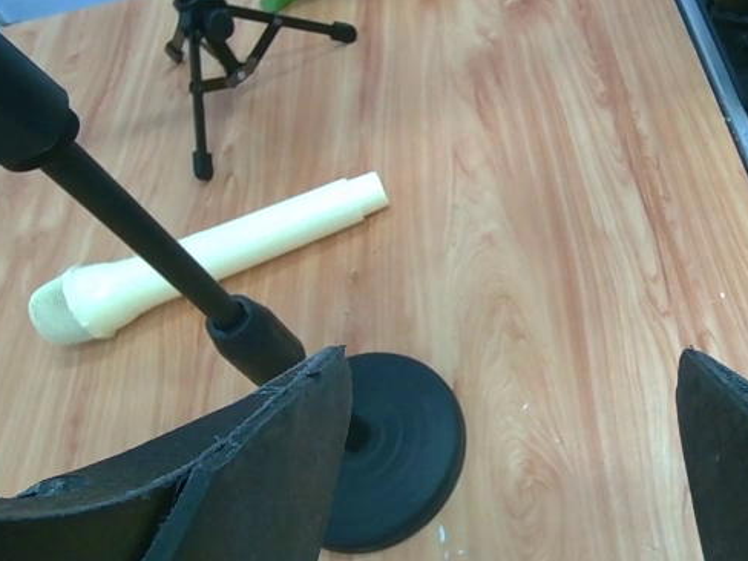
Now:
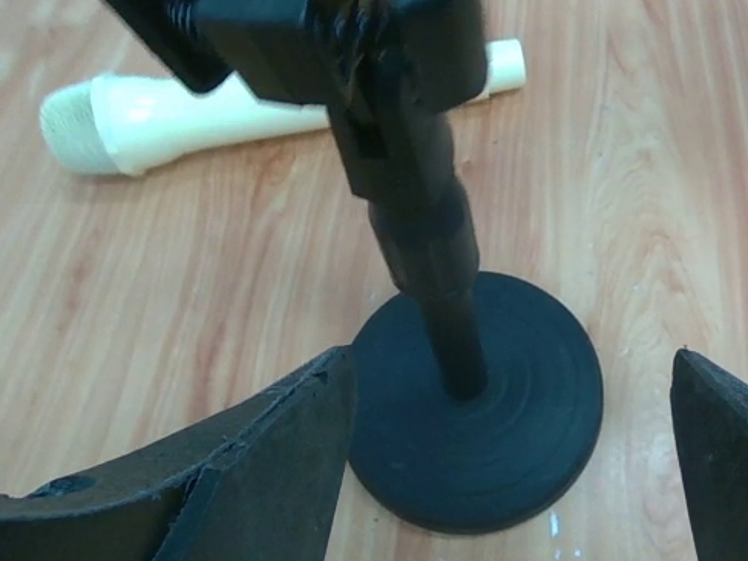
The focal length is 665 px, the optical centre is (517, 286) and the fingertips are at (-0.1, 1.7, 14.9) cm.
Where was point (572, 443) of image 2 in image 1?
[437, 469]
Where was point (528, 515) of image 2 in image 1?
[414, 529]
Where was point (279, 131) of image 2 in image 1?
[212, 279]
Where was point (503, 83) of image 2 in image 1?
[372, 206]
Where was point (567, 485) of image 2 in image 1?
[441, 501]
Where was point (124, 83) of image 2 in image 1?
[88, 271]
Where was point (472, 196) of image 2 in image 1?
[361, 298]
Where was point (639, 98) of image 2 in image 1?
[481, 193]
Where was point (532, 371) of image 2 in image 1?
[403, 422]
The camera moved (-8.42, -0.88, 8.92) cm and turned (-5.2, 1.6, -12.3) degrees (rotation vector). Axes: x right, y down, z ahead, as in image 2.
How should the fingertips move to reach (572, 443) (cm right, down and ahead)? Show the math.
In image 1: (437, 469)
Lens distortion: small
Corrected for the turn = (437, 469) rotated by (5.2, -1.6, 12.3) degrees = (390, 384)
Disparity in x = 390 - 572 = -182 px
Pixels from centre = 390 - 517 = -127 px
Depth = (focal length · move right - pixels from centre · move ahead) / disparity = (665 · (-8.42) - (-127) · 8.92) / (-182) = (-5599.3 - (-1132.84)) / (-182) = -4466.46 / (-182) = 24.5 cm
Right of the camera = (x - centre x) · depth / focal length = (572 - 517) · 24.5 / 665 = 2.0 cm
Down from the camera = (y - centre y) · depth / focal length = (443 - 286) · 24.5 / 665 = 5.8 cm
Offset = (right, down, depth) - fingertips = (2.0, 5.8, 24.5) - (-0.1, 1.7, 14.9) = (2.1, 4.1, 9.6) cm
Between the fingers? no
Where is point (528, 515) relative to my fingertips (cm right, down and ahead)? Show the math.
In image 1: (414, 529)
Lens distortion: small
Corrected for the turn = (414, 529) rotated by (5.2, -1.6, 12.3) degrees = (356, 436)
Disparity in x = 356 - 528 = -172 px
Pixels from centre = 356 - 517 = -161 px
Depth = (focal length · move right - pixels from centre · move ahead) / disparity = (665 · (-8.42) - (-161) · 8.92) / (-172) = (-5599.3 - (-1436.12)) / (-172) = -4163.18 / (-172) = 24.2 cm
Right of the camera = (x - centre x) · depth / focal length = (528 - 517) · 24.2 / 665 = 0.4 cm
Down from the camera = (y - centre y) · depth / focal length = (515 - 286) · 24.2 / 665 = 8.3 cm
Offset = (right, down, depth) - fingertips = (0.4, 8.3, 24.2) - (-0.1, 1.7, 14.9) = (0.5, 6.6, 9.3) cm
Between the fingers? no
